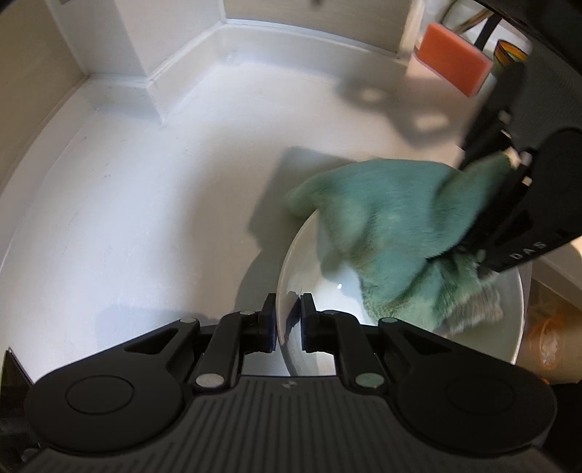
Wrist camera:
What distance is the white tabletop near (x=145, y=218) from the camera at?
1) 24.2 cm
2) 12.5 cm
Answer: 1) 24.2 cm
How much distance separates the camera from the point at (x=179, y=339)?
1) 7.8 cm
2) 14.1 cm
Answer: 1) 7.8 cm
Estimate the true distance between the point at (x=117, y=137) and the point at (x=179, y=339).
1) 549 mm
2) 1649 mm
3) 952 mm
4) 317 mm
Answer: 4) 317 mm
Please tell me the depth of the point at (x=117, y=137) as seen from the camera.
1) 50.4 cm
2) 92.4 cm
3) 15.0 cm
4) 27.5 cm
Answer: 4) 27.5 cm
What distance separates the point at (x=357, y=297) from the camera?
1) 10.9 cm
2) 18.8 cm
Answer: 2) 18.8 cm
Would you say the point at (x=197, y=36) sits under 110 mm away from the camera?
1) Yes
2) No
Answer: 2) No
